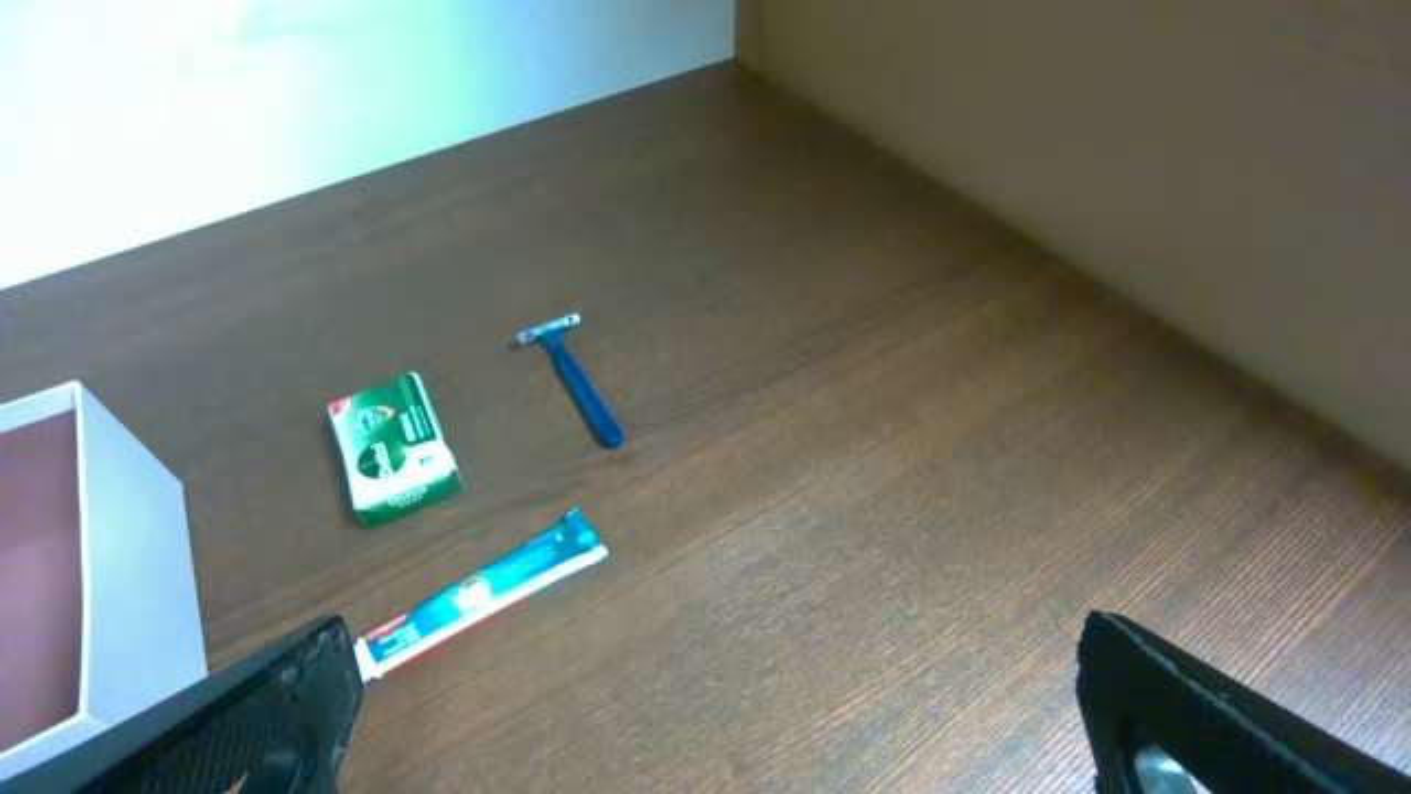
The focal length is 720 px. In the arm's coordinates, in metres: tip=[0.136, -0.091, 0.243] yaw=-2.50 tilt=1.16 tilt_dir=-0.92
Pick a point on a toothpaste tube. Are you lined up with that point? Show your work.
Toothpaste tube: pixel (565, 550)
Going straight down, the gripper lands: below the image
Gap right in the image ≈ -0.078 m
Gap up in the image ≈ 0.156 m
Image right, in the arm's axes = (cos(yaw), sin(yaw)) = (cos(-2.50), sin(-2.50)) = (-0.801, -0.598)
Image up, in the arm's axes = (-sin(yaw), cos(yaw)) = (0.598, -0.801)
Move = gap right · image right + gap up · image up = -0.078 · (-0.801, -0.598) + 0.156 · (0.598, -0.801) = (0.156, -0.078) m
Goal = tip + move = (0.136, -0.091) + (0.156, -0.078) = (0.292, -0.169) m
Distance to move = √(0.156² + (-0.078)²) = 0.174 m
Lined up (within 0.02 m)? 0.174 ≥ 0.02, so no
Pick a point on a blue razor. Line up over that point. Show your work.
Blue razor: pixel (545, 331)
Going straight down, the gripper lands: below the image
Gap right in the image ≈ -0.114 m
Gap up in the image ≈ 0.326 m
Image right, in the arm's axes = (cos(yaw), sin(yaw)) = (cos(-2.50), sin(-2.50)) = (-0.801, -0.598)
Image up, in the arm's axes = (-sin(yaw), cos(yaw)) = (0.598, -0.801)
Move = gap right · image right + gap up · image up = -0.114 · (-0.801, -0.598) + 0.326 · (0.598, -0.801) = (0.286, -0.193) m
Goal = tip + move = (0.136, -0.091) + (0.286, -0.193) = (0.422, -0.284) m
Distance to move = √(0.286² + (-0.193)²) = 0.345 m
Lined up before moving (within 0.02 m)? 0.345 ≥ 0.02, so no
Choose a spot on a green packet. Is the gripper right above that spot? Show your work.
Green packet: pixel (400, 464)
Going straight down, the gripper lands: below the image
Gap right in the image ≈ -0.175 m
Gap up in the image ≈ 0.200 m
Image right, in the arm's axes = (cos(yaw), sin(yaw)) = (cos(-2.50), sin(-2.50)) = (-0.801, -0.598)
Image up, in the arm's axes = (-sin(yaw), cos(yaw)) = (0.598, -0.801)
Move = gap right · image right + gap up · image up = -0.175 · (-0.801, -0.598) + 0.200 · (0.598, -0.801) = (0.260, -0.056) m
Goal = tip + move = (0.136, -0.091) + (0.260, -0.056) = (0.396, -0.147) m
Distance to move = √(0.260² + (-0.056)²) = 0.266 m
Lined up (within 0.02 m)? 0.266 ≥ 0.02, so no
